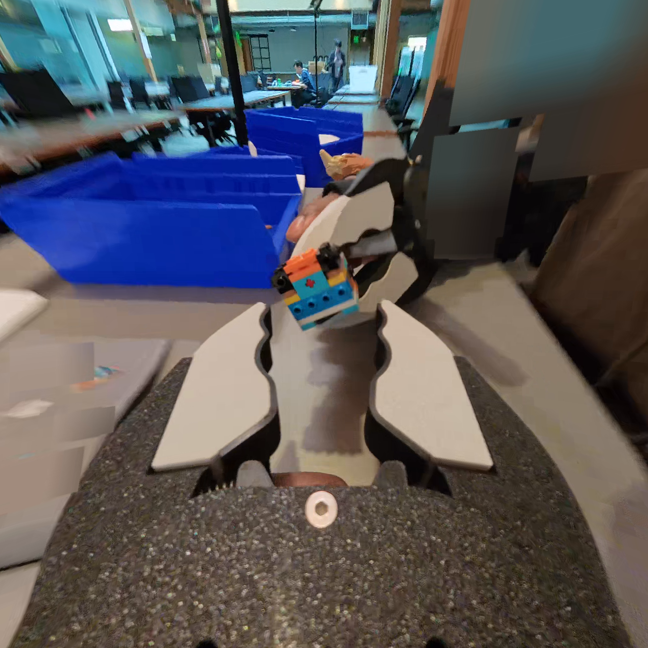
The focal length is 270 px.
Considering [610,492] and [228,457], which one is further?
[610,492]

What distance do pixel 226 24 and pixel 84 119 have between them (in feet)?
6.355

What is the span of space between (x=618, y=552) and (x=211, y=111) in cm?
460.8

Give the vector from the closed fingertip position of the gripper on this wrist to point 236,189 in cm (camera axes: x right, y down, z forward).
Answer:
(-14.1, -20.8, 29.5)

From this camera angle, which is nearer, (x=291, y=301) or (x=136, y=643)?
(x=136, y=643)

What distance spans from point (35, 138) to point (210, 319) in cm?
225.6

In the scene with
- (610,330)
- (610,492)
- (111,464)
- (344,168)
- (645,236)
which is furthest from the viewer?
(344,168)

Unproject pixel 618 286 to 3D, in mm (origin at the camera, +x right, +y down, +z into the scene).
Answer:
(230, -30, 213)

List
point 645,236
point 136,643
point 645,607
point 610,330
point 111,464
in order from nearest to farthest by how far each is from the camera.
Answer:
point 136,643, point 111,464, point 645,607, point 645,236, point 610,330

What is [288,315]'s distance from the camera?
11.80 inches

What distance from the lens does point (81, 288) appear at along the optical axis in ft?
1.120

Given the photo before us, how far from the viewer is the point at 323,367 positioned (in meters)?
0.246

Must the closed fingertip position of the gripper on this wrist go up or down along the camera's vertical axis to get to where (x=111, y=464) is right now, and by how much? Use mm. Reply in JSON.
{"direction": "down", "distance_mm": 41}

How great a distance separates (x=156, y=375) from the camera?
0.797 feet

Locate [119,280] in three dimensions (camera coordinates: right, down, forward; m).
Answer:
(-0.256, -0.054, 0.340)

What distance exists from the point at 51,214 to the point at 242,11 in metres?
7.104

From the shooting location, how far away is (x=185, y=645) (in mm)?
36

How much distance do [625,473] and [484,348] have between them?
0.118 m

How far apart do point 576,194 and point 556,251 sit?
0.163 m

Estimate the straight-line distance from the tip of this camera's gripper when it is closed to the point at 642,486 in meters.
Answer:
0.231

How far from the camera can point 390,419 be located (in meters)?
0.071

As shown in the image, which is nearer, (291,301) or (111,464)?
(111,464)

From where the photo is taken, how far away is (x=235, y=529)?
1.85 inches

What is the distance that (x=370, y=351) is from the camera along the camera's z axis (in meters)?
0.258

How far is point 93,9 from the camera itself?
4512 millimetres

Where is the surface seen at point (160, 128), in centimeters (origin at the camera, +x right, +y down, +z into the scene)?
(-146.2, -175.5, 243.6)

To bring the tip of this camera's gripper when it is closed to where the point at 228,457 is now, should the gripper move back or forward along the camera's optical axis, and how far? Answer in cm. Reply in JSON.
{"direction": "back", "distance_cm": 8.0}
